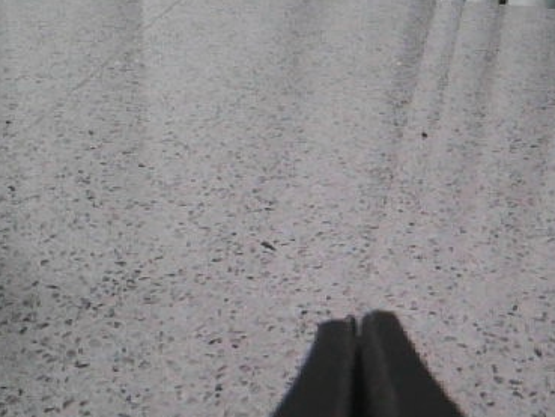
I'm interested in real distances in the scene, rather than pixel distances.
[INFO] distance between the point at column 500, row 369 and the point at column 60, row 309: 13.8 centimeters.
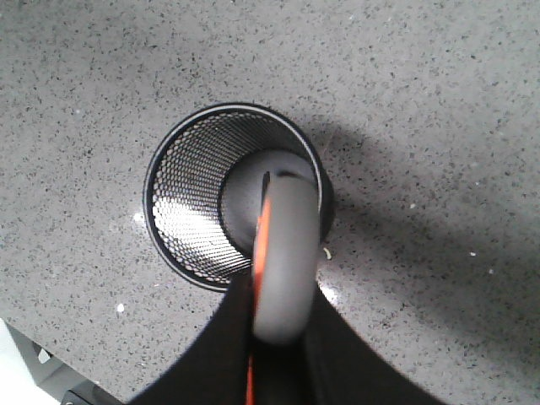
[INFO] distance between the point at column 297, row 79 and the point at column 98, row 132: 15.8 centimeters.
